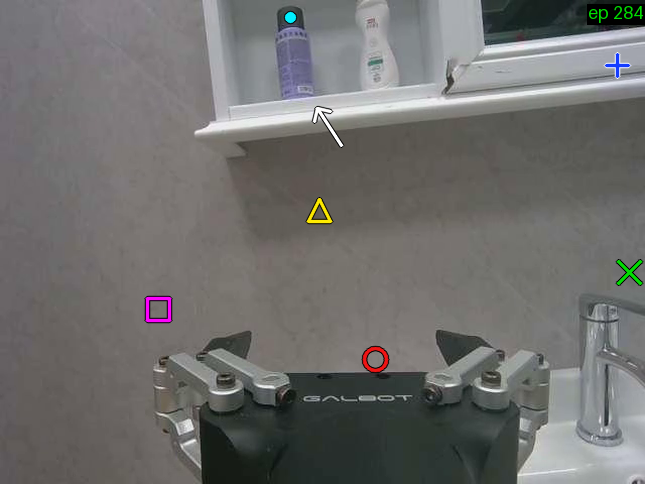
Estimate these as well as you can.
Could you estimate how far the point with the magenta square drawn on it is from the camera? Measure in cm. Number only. 61.1
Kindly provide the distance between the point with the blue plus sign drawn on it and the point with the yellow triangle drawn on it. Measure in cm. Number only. 40.5
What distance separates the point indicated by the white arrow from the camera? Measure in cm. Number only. 47.9
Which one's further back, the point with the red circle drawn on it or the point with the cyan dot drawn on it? point with the red circle drawn on it
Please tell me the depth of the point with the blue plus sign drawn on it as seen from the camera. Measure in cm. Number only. 45.8
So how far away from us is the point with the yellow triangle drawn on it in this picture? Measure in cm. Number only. 59.3
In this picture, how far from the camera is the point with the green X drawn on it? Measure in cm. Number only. 58.7
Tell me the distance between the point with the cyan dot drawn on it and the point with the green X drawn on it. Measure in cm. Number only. 60.4
